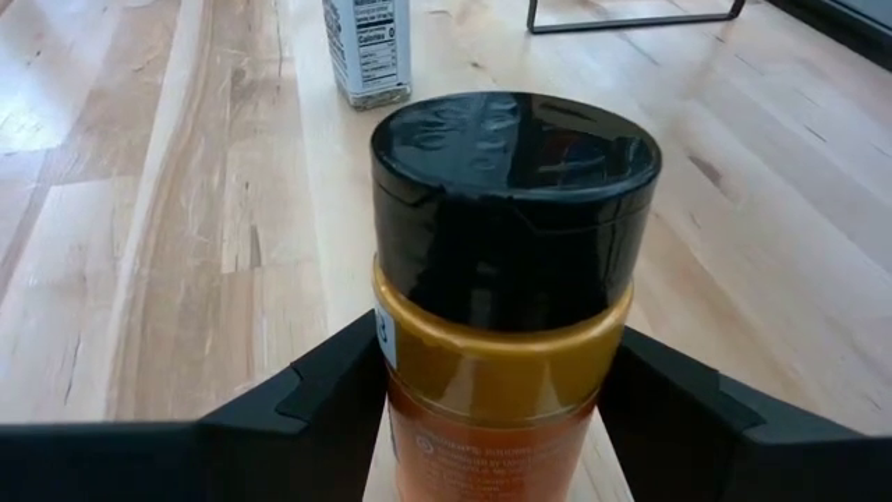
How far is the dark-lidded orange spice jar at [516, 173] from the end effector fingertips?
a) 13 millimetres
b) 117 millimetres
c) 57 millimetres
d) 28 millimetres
c
